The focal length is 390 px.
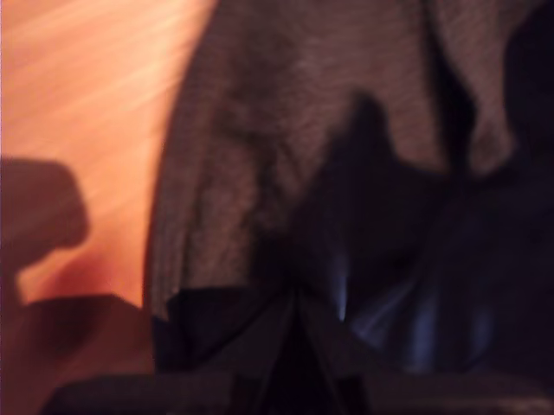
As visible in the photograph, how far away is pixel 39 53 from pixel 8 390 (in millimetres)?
92

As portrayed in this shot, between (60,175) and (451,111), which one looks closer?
(60,175)

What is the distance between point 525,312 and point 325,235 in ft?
0.324

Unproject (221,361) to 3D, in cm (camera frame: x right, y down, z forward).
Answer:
(-1.4, 3.1, 8.4)

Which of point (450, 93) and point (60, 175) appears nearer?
point (60, 175)

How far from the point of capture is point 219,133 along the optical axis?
120 mm

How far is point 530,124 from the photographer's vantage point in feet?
0.511

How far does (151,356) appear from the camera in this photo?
0.398 feet

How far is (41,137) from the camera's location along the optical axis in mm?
104

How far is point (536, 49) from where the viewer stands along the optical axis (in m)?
0.154

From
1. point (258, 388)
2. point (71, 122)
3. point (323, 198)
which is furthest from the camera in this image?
point (323, 198)

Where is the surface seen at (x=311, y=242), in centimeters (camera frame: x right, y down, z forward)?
(0.8, 0.9, 13.1)

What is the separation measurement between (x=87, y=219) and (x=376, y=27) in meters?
0.109

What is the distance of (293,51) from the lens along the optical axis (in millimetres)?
124

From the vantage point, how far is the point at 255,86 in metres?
0.122

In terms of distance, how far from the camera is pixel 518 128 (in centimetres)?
15.4

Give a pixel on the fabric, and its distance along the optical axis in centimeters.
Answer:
(286, 130), 12.7 centimeters

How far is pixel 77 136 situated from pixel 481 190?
141mm
